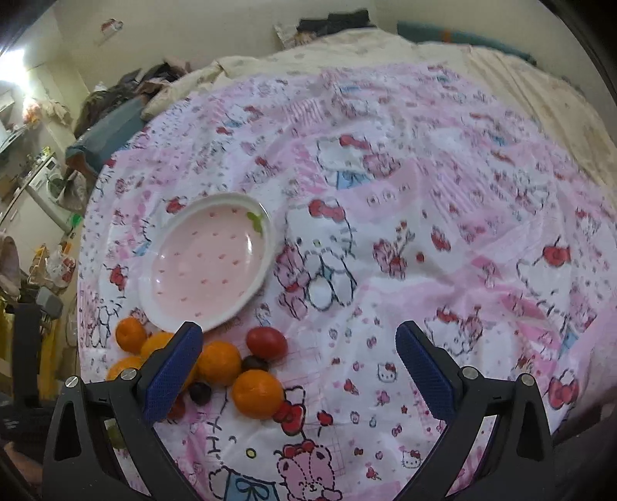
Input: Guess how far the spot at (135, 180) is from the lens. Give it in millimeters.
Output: 425 mm
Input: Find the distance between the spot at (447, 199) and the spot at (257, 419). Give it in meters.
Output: 0.311 m
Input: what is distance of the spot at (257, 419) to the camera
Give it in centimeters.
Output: 16.4 cm
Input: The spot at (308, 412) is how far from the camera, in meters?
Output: 0.153 m
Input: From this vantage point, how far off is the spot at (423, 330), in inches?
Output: 7.0 in
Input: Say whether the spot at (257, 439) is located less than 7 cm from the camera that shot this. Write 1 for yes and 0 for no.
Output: 0
